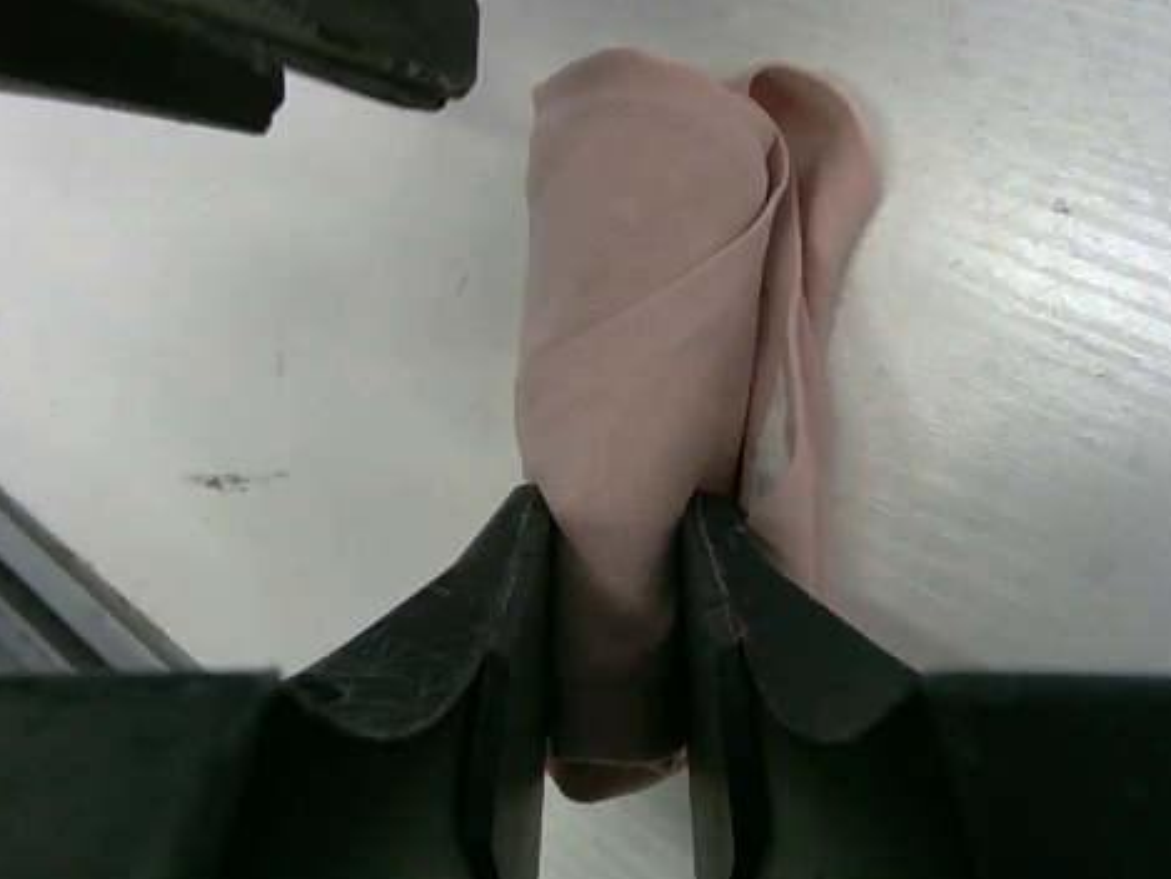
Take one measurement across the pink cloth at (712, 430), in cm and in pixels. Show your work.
Real span ≈ 4.7 cm
Edges: (518, 420), (824, 437)
Span in the image = √((824 − 518)² + (437 − 420)²) = 306 px
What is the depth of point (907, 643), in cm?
14.6
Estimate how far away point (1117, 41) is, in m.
0.138
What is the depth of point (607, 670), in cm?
13.1
